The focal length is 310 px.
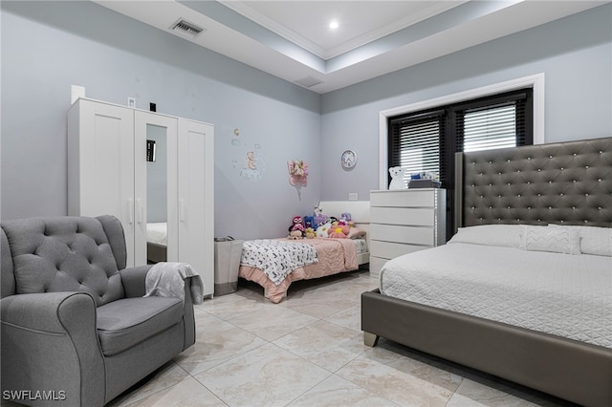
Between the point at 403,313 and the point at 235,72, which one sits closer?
the point at 403,313

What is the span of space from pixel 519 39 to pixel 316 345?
3705 millimetres

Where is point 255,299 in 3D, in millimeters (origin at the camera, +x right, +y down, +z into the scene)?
(-528, 1011, 3301)

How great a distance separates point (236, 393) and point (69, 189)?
7.49 feet

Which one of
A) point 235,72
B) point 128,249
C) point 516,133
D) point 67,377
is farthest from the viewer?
point 235,72

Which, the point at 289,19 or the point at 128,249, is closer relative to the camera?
the point at 128,249

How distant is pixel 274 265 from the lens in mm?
3193

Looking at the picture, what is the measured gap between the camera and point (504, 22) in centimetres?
317

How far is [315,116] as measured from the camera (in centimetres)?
526

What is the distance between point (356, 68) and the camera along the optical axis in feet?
14.0

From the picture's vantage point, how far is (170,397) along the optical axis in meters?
1.63

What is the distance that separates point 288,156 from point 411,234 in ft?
7.01

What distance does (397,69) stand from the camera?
4324mm

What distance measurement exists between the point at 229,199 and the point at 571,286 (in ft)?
11.2

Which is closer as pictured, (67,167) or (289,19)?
(67,167)

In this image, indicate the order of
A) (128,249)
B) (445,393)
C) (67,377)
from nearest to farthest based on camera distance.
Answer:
(67,377) → (445,393) → (128,249)

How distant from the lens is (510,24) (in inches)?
126

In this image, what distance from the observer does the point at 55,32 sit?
269cm

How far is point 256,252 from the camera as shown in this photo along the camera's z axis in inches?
133

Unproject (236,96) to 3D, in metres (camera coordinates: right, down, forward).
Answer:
(-0.91, -1.40, 4.12)

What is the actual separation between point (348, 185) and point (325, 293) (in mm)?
1956

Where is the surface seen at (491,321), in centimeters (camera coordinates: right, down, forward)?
(100, 63, 168)

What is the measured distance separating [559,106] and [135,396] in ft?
13.8
